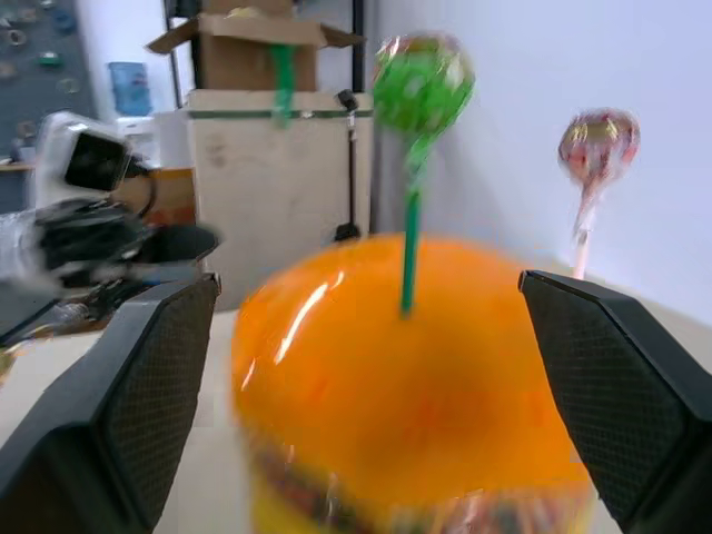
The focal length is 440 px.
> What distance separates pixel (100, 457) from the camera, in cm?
5.6
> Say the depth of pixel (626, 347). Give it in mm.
66
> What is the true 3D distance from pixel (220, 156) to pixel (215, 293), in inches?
34.4
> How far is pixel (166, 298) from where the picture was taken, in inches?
3.0
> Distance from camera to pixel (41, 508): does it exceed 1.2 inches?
yes
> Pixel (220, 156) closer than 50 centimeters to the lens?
no
